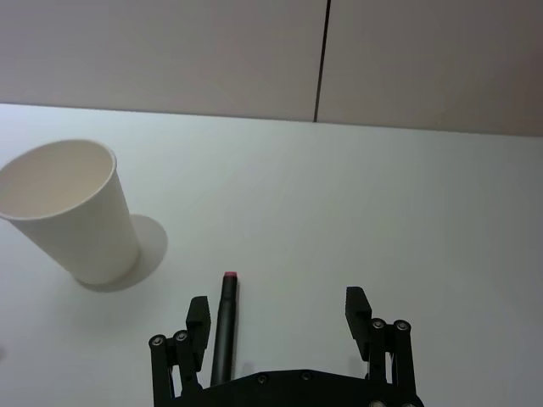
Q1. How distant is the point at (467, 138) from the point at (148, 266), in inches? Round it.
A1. Roughly 17 in.

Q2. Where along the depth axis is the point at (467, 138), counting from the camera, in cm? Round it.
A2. Roughly 43 cm.

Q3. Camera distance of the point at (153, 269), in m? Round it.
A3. Roughly 0.33 m.

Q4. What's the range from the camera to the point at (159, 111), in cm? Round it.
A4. Roughly 51 cm.

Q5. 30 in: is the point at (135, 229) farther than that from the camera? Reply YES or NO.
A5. NO.

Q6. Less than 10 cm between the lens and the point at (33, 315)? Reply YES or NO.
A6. NO.

